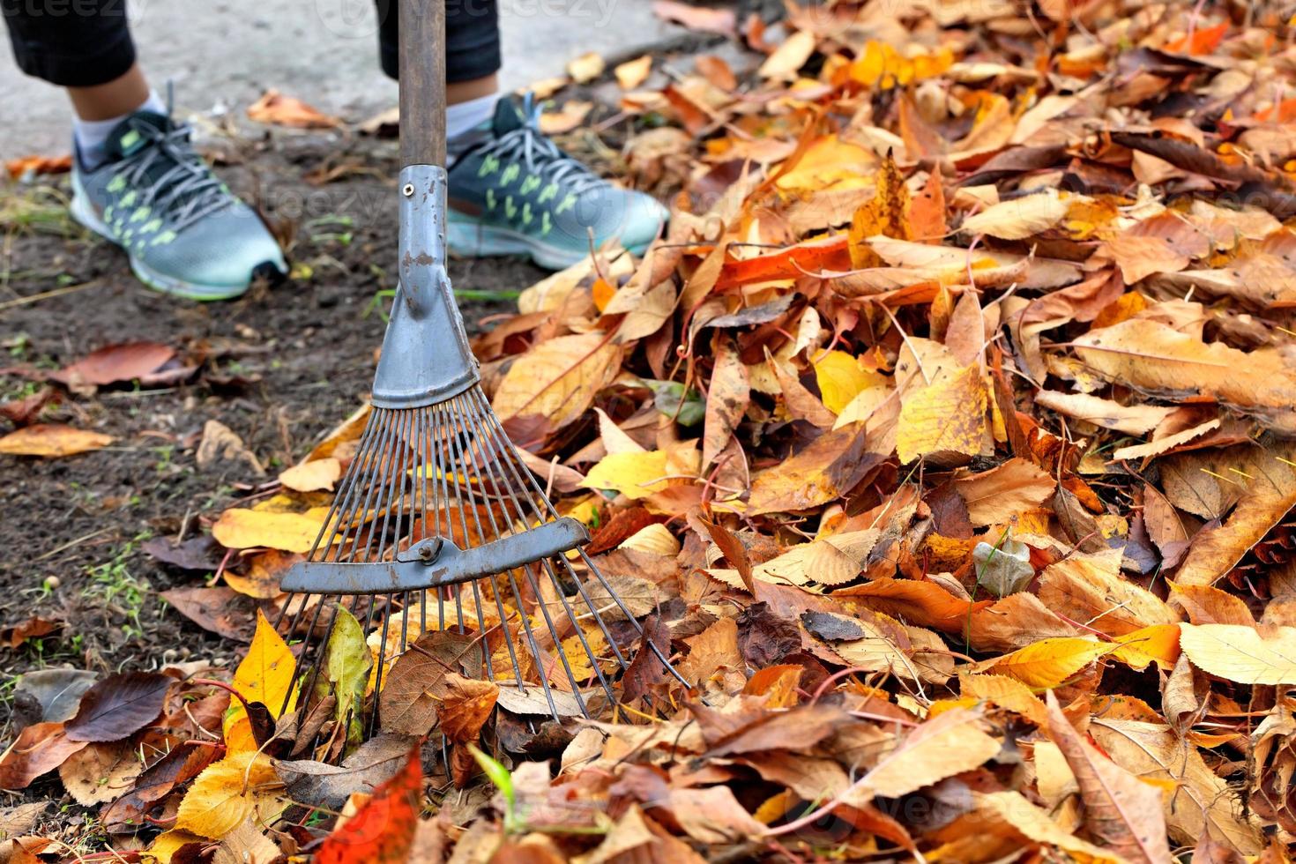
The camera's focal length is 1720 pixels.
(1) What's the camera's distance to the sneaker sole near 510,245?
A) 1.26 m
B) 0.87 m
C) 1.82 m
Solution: C) 1.82 m
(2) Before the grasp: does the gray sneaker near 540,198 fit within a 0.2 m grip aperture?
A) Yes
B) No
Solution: A) Yes
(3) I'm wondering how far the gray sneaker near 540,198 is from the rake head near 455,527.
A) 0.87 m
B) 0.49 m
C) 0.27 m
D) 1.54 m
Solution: B) 0.49 m
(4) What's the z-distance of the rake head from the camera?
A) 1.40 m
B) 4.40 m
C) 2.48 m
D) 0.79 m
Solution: A) 1.40 m
